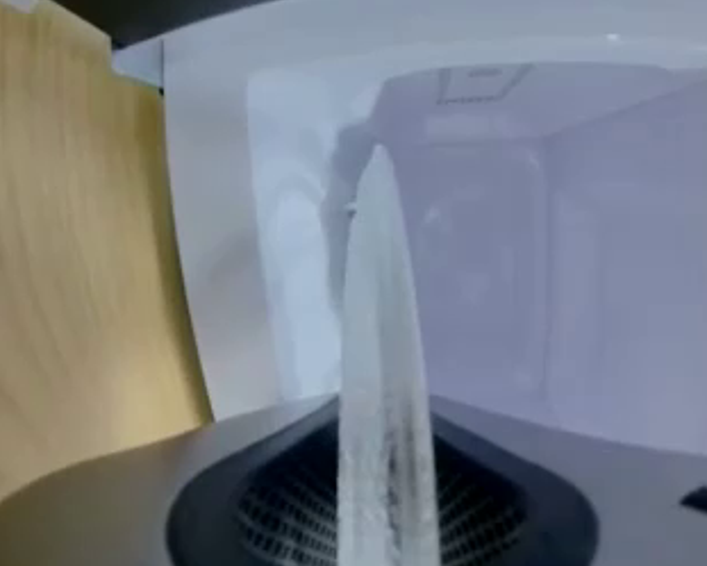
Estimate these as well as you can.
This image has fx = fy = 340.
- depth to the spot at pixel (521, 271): 13.0 inches
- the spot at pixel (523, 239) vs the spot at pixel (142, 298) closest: the spot at pixel (142, 298)
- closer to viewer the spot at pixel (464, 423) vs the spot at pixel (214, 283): the spot at pixel (464, 423)
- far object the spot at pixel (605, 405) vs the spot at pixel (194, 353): the spot at pixel (605, 405)
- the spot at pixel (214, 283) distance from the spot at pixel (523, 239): 11.8 inches
